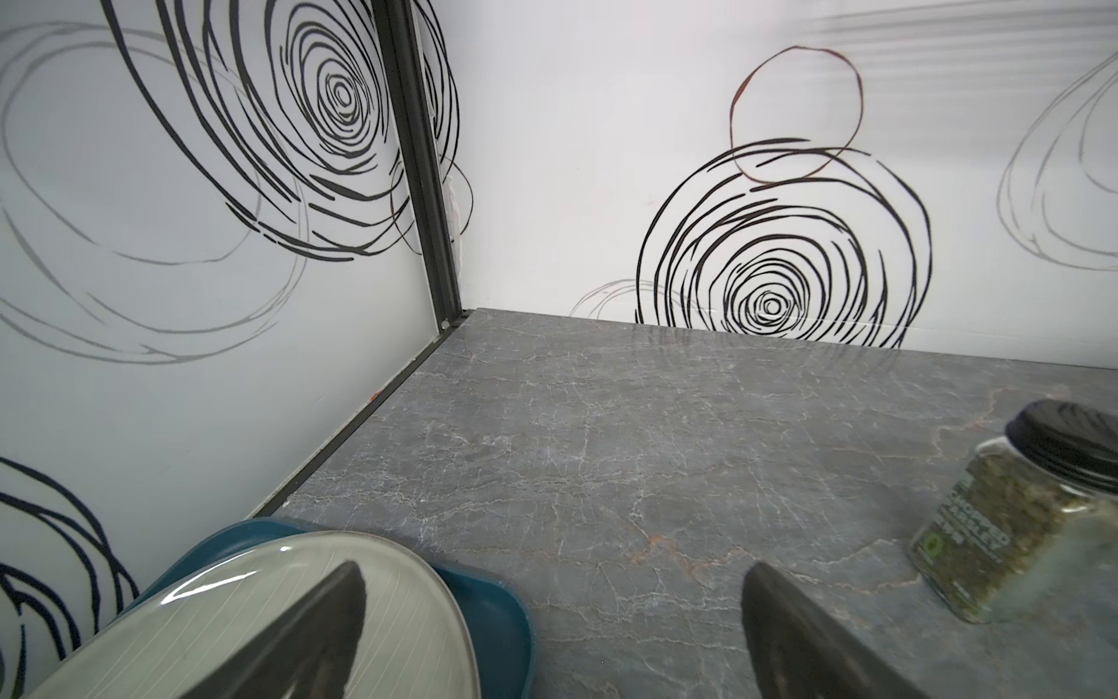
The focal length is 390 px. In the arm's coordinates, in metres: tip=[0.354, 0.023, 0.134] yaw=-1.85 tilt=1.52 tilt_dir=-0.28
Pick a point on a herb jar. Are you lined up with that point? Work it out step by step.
Herb jar: pixel (1016, 514)
Where the gripper would land, going straight down: below the picture
Offset right in the picture: about 0.204 m
Offset up in the picture: about 0.060 m
Picture right, in the arm's axes = (cos(yaw), sin(yaw)) = (cos(-1.85), sin(-1.85)) = (-0.276, -0.961)
Picture up, in the arm's axes = (-sin(yaw), cos(yaw)) = (0.961, -0.276)
Move = offset right * picture right + offset up * picture up = 0.204 * (-0.276, -0.961) + 0.060 * (0.961, -0.276) = (0.001, -0.213) m
Goal = tip + move = (0.354, 0.023) + (0.001, -0.213) = (0.355, -0.190) m
Length of the move = sqrt(0.001^2 + (-0.213)^2) = 0.213 m
Lined up (within 0.02 m)? 0.213 >= 0.02, so no
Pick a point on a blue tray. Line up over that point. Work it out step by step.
Blue tray: pixel (496, 611)
Where the gripper would land, going straight down: below the picture
Offset right in the picture: about -0.035 m
Offset up in the picture: about 0.058 m
Picture right, in the arm's axes = (cos(yaw), sin(yaw)) = (cos(-1.85), sin(-1.85)) = (-0.276, -0.961)
Picture up, in the arm's axes = (-sin(yaw), cos(yaw)) = (0.961, -0.276)
Move = offset right * picture right + offset up * picture up = -0.035 * (-0.276, -0.961) + 0.058 * (0.961, -0.276) = (0.065, 0.018) m
Goal = tip + move = (0.354, 0.023) + (0.065, 0.018) = (0.419, 0.041) m
Length of the move = sqrt(0.065^2 + 0.018^2) = 0.067 m
Already lined up (within 0.02 m)? 0.067 >= 0.02, so no
